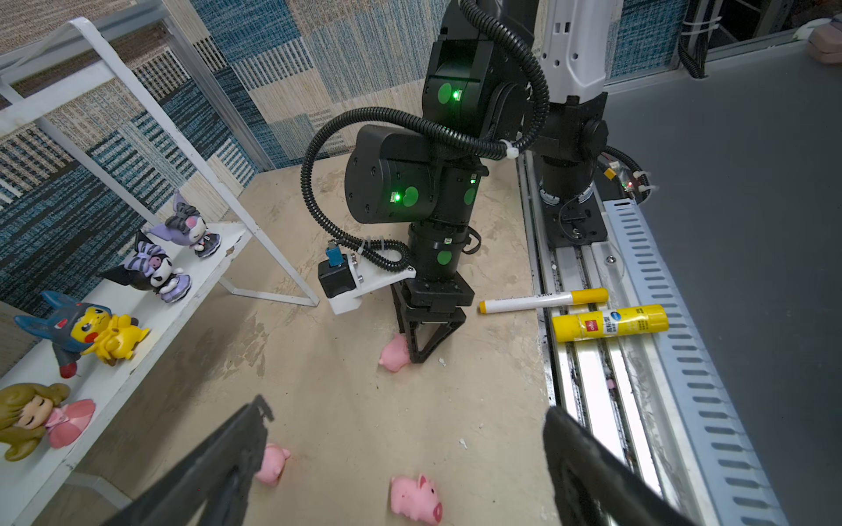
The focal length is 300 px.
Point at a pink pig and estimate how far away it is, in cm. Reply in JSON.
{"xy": [413, 495], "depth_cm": 25.1}
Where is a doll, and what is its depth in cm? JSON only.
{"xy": [182, 229], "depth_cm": 29.8}
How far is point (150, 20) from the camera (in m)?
0.609
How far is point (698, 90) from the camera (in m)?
0.493
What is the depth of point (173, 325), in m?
0.281
